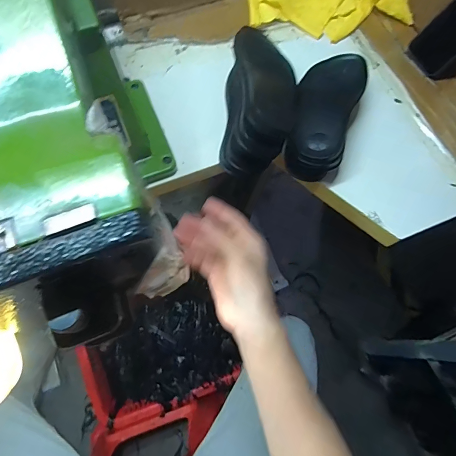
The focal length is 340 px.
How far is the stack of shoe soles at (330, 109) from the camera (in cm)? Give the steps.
Opposite edges: (343, 54), (301, 180)
Real size ≈ 20.5 cm
Size in the image = √((343 − 301)² + (180 − 54)²) = 133 px
Distance = focal length × real size ÷ size in the image = 340 × 20.5 ÷ 133 = 52.4 cm
